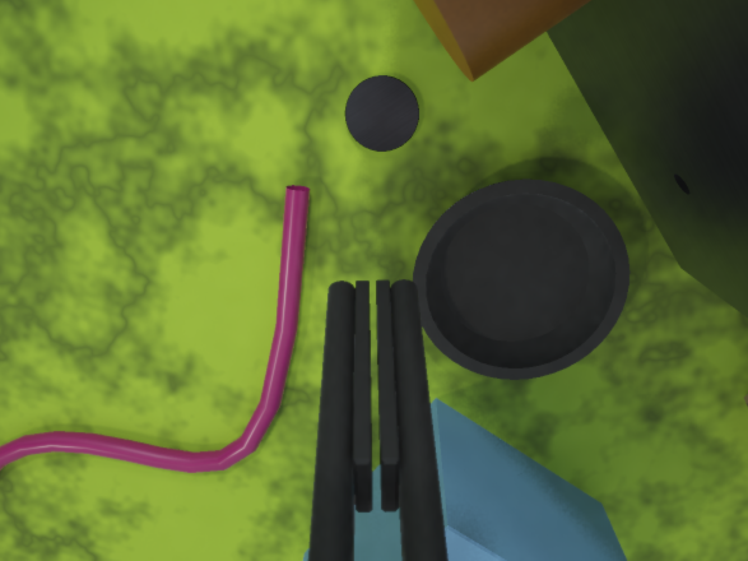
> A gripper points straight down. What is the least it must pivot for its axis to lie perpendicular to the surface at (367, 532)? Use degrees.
About 90°
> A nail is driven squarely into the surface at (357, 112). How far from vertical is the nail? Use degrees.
About 0°
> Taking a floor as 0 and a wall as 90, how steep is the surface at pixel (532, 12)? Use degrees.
About 50°
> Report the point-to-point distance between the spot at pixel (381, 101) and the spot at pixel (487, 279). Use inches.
About 2.2 inches
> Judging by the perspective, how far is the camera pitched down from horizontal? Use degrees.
About 69°
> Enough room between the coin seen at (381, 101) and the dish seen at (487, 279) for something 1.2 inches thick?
No
